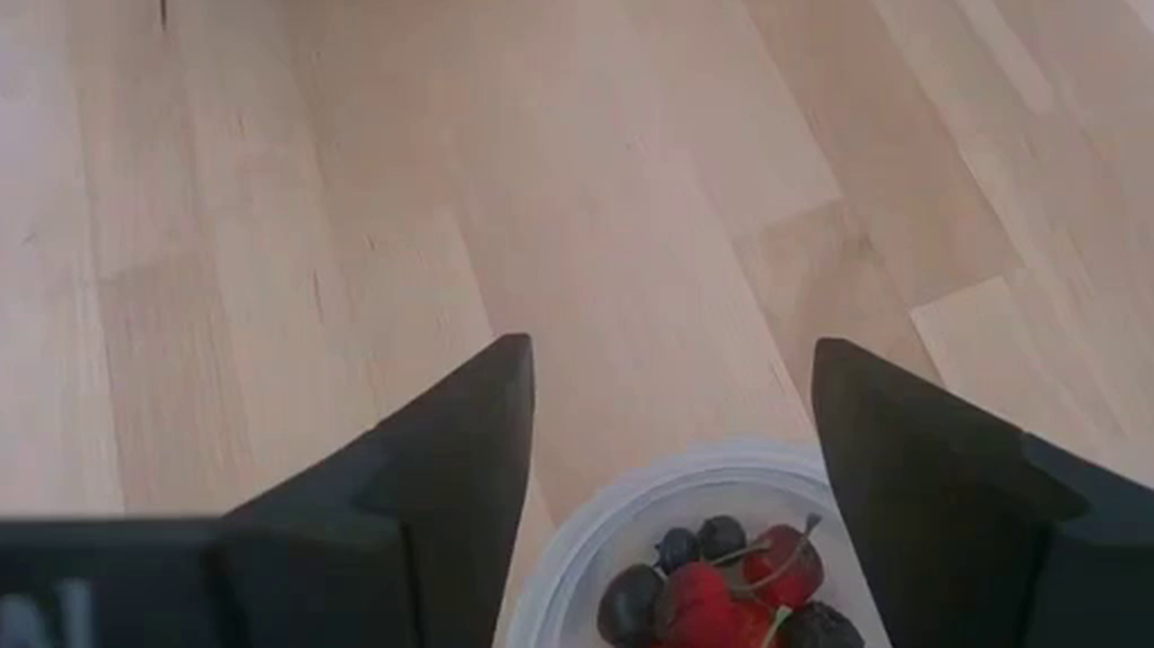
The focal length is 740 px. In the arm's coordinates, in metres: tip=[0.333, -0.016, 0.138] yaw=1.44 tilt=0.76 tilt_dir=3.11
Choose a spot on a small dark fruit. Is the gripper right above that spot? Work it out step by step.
Small dark fruit: at (721, 533)
Where the gripper would land: (688, 482)
Error right in the picture ~ 0.009 m
Error up in the picture ~ -0.017 m
Picture right, in the arm's axes = (cos(yaw), sin(yaw)) = (cos(1.44), sin(1.44)) = (0.130, 0.991)
Picture up, in the arm's axes = (-sin(yaw), cos(yaw)) = (-0.991, 0.130)
Move = error right * picture right + error up * picture up = 0.009 * (0.130, 0.991) + (-0.017) * (-0.991, 0.130) = (0.018, 0.007) m
Target = tip + move = (0.333, -0.016) + (0.018, 0.007) = (0.351, -0.009) m
Distance to move = sqrt(0.018**2 + 0.007**2) = 0.019 m
Lined up (within 0.02 m)? 0.019 < 0.02, so yes
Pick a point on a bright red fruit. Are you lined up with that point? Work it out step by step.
Bright red fruit: at (782, 567)
Where the gripper would land: (688, 482)
Error right in the picture ~ 0.026 m
Error up in the picture ~ -0.027 m
Picture right, in the arm's axes = (cos(yaw), sin(yaw)) = (cos(1.44), sin(1.44)) = (0.130, 0.991)
Picture up, in the arm's axes = (-sin(yaw), cos(yaw)) = (-0.991, 0.130)
Move = error right * picture right + error up * picture up = 0.026 * (0.130, 0.991) + (-0.027) * (-0.991, 0.130) = (0.030, 0.022) m
Target = tip + move = (0.333, -0.016) + (0.030, 0.022) = (0.363, 0.006) m
Distance to move = sqrt(0.030**2 + 0.022**2) = 0.037 m
Lined up (within 0.02 m)? 0.037 >= 0.02, so no
